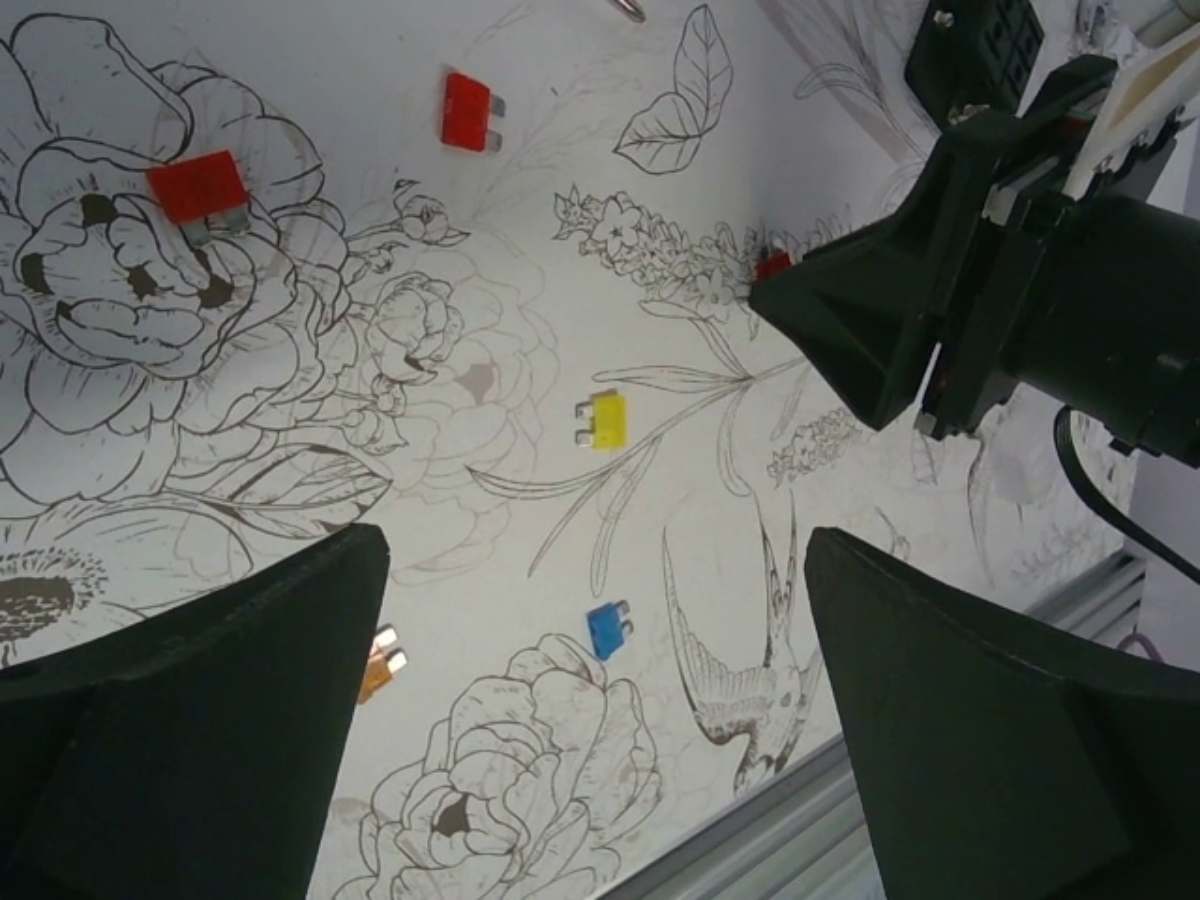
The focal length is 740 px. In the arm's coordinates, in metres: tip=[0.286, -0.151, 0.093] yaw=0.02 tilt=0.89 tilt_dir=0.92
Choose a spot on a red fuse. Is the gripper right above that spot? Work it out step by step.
Red fuse: pixel (469, 111)
Spot straight below the gripper: (396, 461)
Offset right in the picture ~ 0.027 m
Offset up in the picture ~ 0.099 m
Picture right, in the arm's axes = (cos(yaw), sin(yaw)) = (cos(0.02), sin(0.02)) = (1.000, 0.020)
Picture up, in the arm's axes = (-sin(yaw), cos(yaw)) = (-0.020, 1.000)
Move = offset right * picture right + offset up * picture up = 0.027 * (1.000, 0.020) + 0.099 * (-0.020, 1.000) = (0.025, 0.100) m
New position = tip + move = (0.286, -0.151) + (0.025, 0.100) = (0.311, -0.051) m
Distance to move = sqrt(0.025**2 + 0.100**2) = 0.103 m
Lined up (within 0.02 m)? 0.103 >= 0.02, so no
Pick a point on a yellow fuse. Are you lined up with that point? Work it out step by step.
Yellow fuse: pixel (606, 417)
Spot straight below the gripper: (396, 461)
Offset right in the picture ~ 0.078 m
Offset up in the picture ~ 0.004 m
Picture right, in the arm's axes = (cos(yaw), sin(yaw)) = (cos(0.02), sin(0.02)) = (1.000, 0.020)
Picture up, in the arm's axes = (-sin(yaw), cos(yaw)) = (-0.020, 1.000)
Move = offset right * picture right + offset up * picture up = 0.078 * (1.000, 0.020) + 0.004 * (-0.020, 1.000) = (0.078, 0.006) m
New position = tip + move = (0.286, -0.151) + (0.078, 0.006) = (0.364, -0.145) m
Distance to move = sqrt(0.078**2 + 0.006**2) = 0.078 m
Lined up (within 0.02 m)? 0.078 >= 0.02, so no
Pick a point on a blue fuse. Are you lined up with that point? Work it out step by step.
Blue fuse: pixel (610, 627)
Spot straight below the gripper: (396, 461)
Offset right in the picture ~ 0.081 m
Offset up in the picture ~ -0.079 m
Picture right, in the arm's axes = (cos(yaw), sin(yaw)) = (cos(0.02), sin(0.02)) = (1.000, 0.020)
Picture up, in the arm's axes = (-sin(yaw), cos(yaw)) = (-0.020, 1.000)
Move = offset right * picture right + offset up * picture up = 0.081 * (1.000, 0.020) + (-0.079) * (-0.020, 1.000) = (0.083, -0.077) m
New position = tip + move = (0.286, -0.151) + (0.083, -0.077) = (0.369, -0.228) m
Distance to move = sqrt(0.083**2 + (-0.077)**2) = 0.113 m
Lined up (within 0.02 m)? 0.113 >= 0.02, so no
